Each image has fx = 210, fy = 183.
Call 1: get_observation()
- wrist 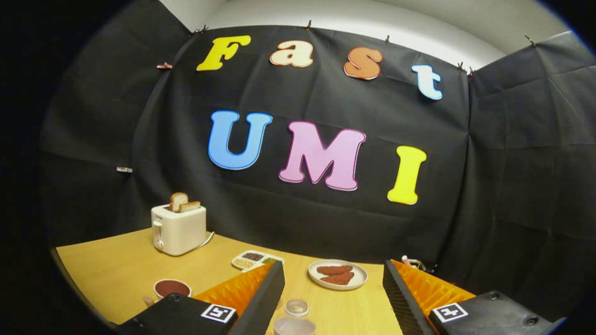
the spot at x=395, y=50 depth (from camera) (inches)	36.3
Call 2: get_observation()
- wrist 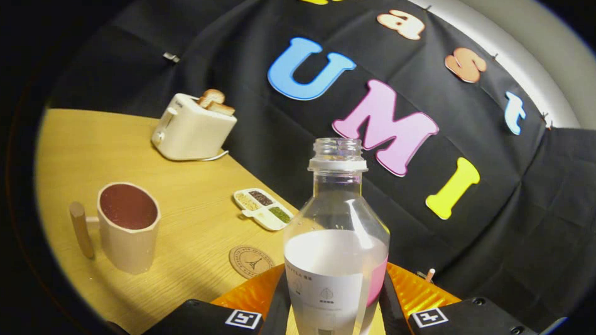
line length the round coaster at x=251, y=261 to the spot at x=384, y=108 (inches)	28.1
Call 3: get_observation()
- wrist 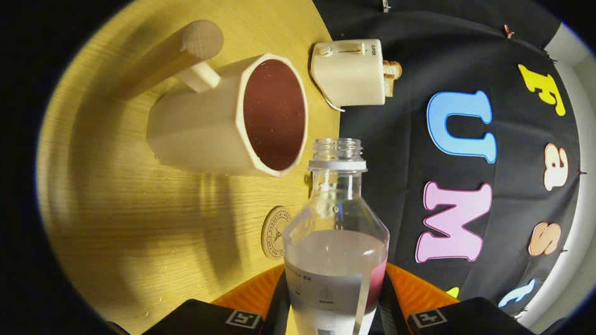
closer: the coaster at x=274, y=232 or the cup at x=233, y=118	cup
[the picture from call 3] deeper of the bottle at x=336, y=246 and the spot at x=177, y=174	spot at x=177, y=174
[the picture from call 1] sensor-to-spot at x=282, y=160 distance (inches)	35.6
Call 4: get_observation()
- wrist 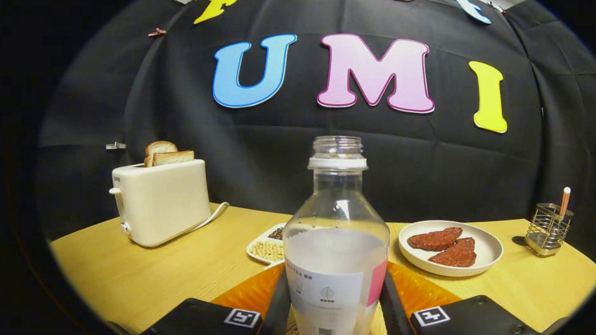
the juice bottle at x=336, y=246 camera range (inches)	3.4
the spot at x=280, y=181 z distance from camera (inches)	24.5
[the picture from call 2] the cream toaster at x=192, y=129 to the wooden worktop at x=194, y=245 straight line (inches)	12.9
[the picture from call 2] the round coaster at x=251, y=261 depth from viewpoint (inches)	11.7
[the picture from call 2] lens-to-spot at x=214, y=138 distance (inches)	22.6
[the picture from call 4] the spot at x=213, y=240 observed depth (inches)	14.2
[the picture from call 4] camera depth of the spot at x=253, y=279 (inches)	4.3
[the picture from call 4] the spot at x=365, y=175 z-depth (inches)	21.6
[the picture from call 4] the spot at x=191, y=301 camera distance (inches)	2.7
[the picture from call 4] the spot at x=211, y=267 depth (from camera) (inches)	10.3
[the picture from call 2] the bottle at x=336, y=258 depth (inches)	3.3
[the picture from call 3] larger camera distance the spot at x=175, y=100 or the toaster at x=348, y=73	toaster at x=348, y=73
